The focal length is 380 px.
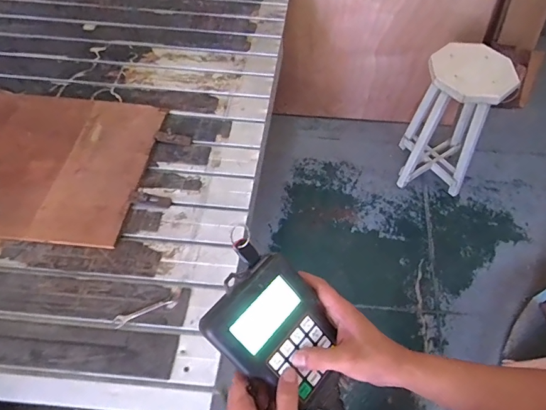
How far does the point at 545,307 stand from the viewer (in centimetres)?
143.7

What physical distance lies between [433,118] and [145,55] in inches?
44.94

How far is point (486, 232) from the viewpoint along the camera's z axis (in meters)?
1.69

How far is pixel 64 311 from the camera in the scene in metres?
0.83

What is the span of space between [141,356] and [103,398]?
9.1cm

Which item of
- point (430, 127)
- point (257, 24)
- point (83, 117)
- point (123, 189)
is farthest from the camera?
point (430, 127)

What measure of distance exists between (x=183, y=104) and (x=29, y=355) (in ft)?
2.34

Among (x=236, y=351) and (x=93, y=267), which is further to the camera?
(x=93, y=267)

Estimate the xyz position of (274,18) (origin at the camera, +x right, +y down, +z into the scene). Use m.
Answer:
(0.008, -0.676, 1.381)

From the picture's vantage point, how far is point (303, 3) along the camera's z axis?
1.76 m

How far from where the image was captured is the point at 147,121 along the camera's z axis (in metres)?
1.10

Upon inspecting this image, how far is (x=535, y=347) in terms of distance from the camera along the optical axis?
138.0 cm

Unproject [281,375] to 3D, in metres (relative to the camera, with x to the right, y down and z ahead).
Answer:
(0.009, 0.172, 0.384)

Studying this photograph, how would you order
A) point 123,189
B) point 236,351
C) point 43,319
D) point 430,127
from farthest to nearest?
point 430,127, point 123,189, point 43,319, point 236,351

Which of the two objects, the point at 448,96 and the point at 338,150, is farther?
the point at 338,150

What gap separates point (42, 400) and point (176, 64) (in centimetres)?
97.1

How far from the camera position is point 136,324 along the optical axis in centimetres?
81.0

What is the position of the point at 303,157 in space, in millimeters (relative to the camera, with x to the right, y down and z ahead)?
(164, -247, 1965)

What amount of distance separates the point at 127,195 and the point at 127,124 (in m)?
0.24

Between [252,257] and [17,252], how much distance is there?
76.0 cm

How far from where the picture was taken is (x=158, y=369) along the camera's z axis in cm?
75.7

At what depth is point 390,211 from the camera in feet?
5.85

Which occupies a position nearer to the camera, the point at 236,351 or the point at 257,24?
the point at 236,351
